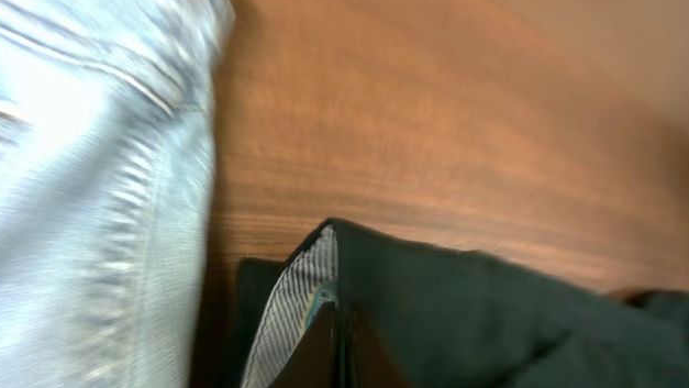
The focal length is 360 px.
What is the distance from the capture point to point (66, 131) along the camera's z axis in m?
0.10

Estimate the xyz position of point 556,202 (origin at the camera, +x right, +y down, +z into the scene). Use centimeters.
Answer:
(17.9, 0.7, 29.8)

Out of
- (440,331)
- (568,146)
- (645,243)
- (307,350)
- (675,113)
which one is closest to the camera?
(307,350)

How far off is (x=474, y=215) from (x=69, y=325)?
0.709 ft

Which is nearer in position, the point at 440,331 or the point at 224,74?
the point at 224,74

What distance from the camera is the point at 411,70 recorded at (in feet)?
0.79

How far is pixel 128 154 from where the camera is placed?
4.22 inches

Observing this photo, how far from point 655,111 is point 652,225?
0.21 m

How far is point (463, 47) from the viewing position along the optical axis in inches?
11.06

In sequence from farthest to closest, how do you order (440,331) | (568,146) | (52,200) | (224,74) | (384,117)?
(568,146)
(384,117)
(440,331)
(224,74)
(52,200)

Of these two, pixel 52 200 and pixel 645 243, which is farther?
pixel 645 243

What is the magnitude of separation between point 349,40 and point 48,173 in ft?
0.57

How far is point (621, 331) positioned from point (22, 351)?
35.4cm

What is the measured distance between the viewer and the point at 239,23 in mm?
180

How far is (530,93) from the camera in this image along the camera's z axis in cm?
32.0

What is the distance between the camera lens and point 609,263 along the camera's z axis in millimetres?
321

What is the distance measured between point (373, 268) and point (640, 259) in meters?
0.34

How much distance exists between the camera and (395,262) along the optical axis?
19.0cm

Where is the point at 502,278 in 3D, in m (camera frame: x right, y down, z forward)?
(0.100, 0.053, 0.224)

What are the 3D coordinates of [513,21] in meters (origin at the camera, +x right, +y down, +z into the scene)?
(0.162, -0.165, 0.337)

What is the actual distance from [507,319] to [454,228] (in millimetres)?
65

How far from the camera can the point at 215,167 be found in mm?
156

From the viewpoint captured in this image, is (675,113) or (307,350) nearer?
(307,350)
